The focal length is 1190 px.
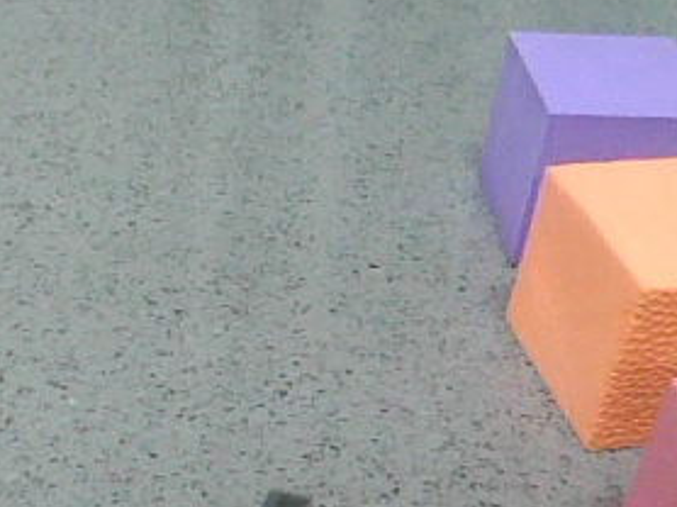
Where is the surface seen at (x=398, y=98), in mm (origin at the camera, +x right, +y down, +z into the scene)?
(25, -66, 518)

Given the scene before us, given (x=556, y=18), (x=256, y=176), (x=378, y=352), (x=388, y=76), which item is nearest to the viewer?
(x=378, y=352)

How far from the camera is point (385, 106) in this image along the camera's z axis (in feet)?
1.682

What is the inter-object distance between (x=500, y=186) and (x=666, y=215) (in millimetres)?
102

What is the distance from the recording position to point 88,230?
41.5 centimetres

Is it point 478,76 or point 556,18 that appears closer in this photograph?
point 478,76

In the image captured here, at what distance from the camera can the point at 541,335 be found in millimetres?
375

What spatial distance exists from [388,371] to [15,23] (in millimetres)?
275

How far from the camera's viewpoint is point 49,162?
448 mm

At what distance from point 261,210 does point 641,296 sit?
0.531 feet

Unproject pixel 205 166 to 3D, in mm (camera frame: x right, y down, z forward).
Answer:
(-51, -33, 458)

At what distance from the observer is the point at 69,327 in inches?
14.56

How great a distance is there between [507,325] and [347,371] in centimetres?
6.1

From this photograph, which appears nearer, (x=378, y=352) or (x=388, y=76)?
(x=378, y=352)

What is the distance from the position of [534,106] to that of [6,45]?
0.798 feet

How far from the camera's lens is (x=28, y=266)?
1.290ft

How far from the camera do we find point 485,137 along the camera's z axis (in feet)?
1.522

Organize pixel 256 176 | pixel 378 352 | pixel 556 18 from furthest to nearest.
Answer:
1. pixel 556 18
2. pixel 256 176
3. pixel 378 352

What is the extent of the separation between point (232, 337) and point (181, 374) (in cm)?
2.4

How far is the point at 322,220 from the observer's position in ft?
1.428

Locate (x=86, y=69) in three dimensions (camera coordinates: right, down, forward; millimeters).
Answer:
(-109, -79, 513)

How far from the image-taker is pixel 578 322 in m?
0.352
